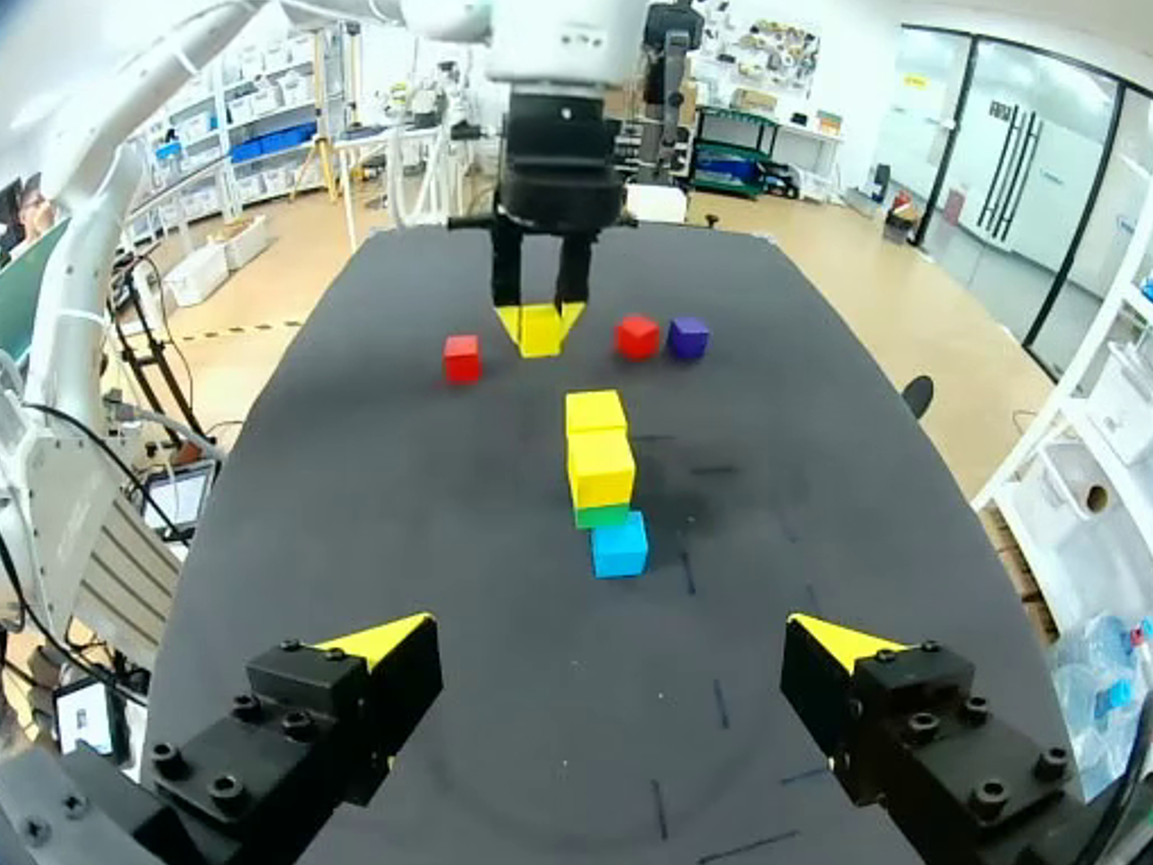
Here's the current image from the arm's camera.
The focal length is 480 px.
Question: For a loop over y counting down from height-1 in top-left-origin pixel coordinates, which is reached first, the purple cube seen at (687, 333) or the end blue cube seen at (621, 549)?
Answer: the end blue cube

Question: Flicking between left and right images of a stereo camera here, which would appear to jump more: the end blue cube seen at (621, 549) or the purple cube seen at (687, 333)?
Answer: the end blue cube

